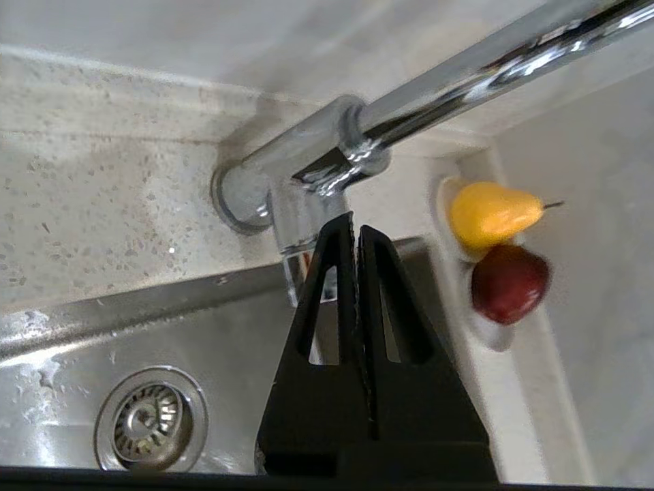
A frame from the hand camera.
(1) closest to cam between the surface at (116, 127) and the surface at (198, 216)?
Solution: surface at (116, 127)
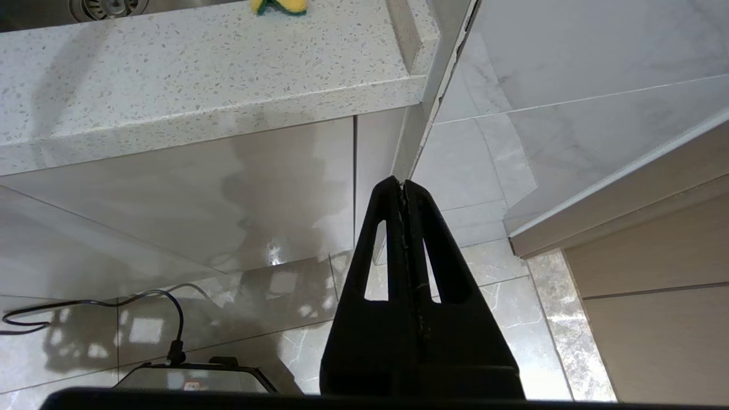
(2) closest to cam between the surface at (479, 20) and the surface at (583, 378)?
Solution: surface at (479, 20)
